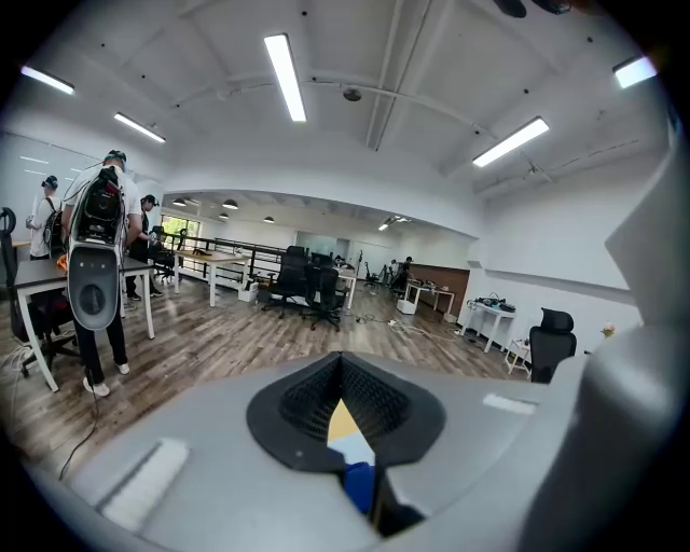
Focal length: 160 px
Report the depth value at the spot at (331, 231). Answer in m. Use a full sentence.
The spot at (331, 231) sits 5.029 meters from the camera.

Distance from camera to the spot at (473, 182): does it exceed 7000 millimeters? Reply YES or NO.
NO

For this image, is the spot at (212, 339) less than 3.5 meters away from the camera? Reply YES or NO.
YES

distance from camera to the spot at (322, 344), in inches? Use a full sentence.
The range from the camera to the spot at (322, 344) is 76.2 inches.

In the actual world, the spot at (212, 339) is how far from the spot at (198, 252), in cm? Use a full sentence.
Measured point to point, the spot at (212, 339) and the spot at (198, 252) are 164.0 centimeters apart.

